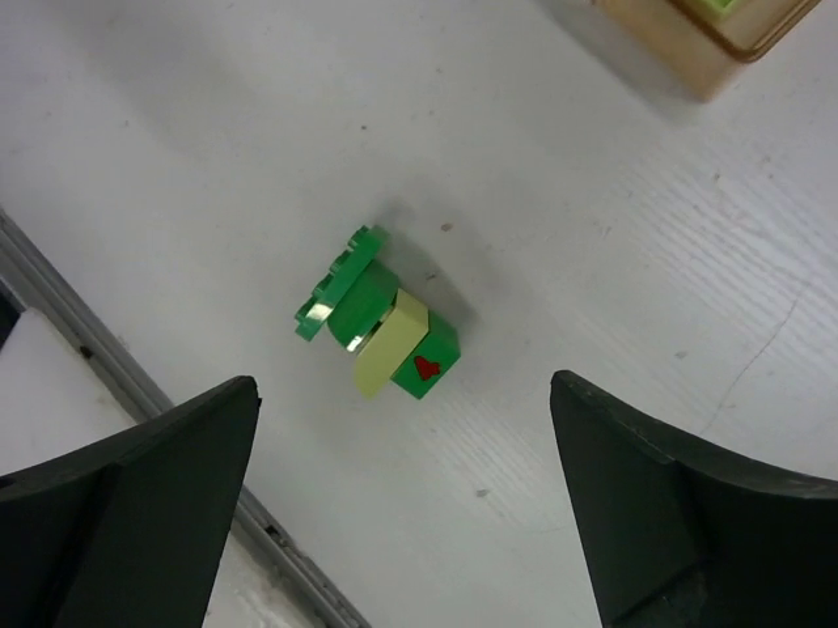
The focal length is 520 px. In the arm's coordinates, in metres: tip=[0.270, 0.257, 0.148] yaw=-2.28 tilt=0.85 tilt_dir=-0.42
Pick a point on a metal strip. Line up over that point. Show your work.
Metal strip: pixel (28, 274)
Where the gripper would land: (486, 337)
Offset right in the image ≈ -0.325 m
Offset up in the image ≈ 0.038 m
Image right, in the arm's axes = (cos(yaw), sin(yaw)) = (cos(-2.28), sin(-2.28)) = (-0.651, -0.759)
Image up, in the arm's axes = (-sin(yaw), cos(yaw)) = (0.759, -0.651)
Move = offset right × image right + offset up × image up = -0.325 × (-0.651, -0.759) + 0.038 × (0.759, -0.651) = (0.240, 0.222) m
New position = tip + move = (0.270, 0.257) + (0.240, 0.222) = (0.510, 0.479) m
Length of the move = √(0.240² + 0.222²) = 0.327 m
Already lined up (within 0.02 m)? 0.327 ≥ 0.02, so no
